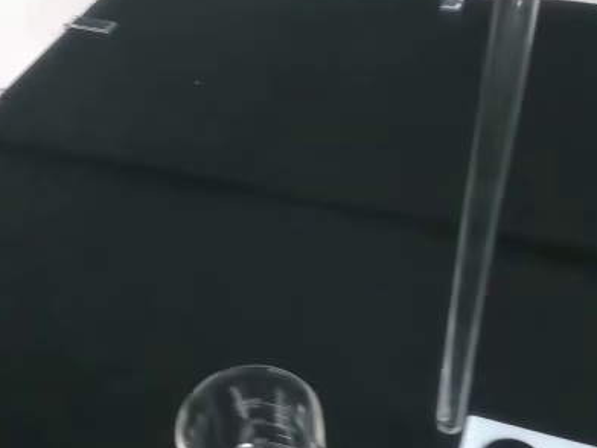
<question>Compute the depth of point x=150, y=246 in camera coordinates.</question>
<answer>The distance between the lens and point x=150, y=246 is 66.1 centimeters.</answer>
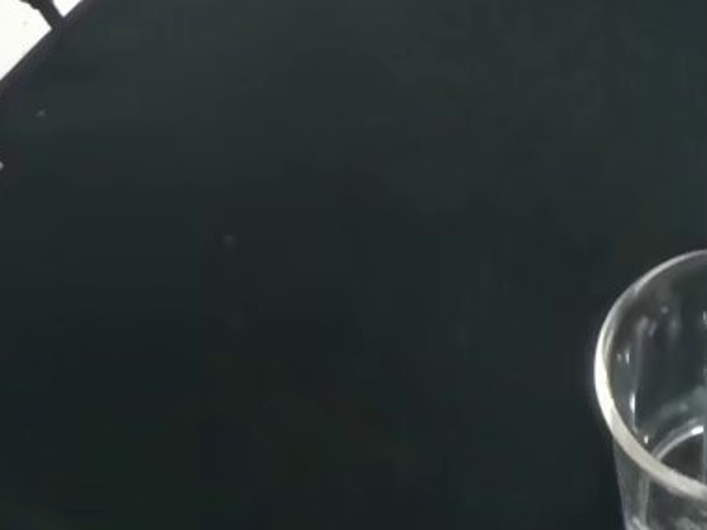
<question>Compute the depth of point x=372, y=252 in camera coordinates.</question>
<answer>The distance between the lens and point x=372, y=252 is 41.6 centimeters.</answer>
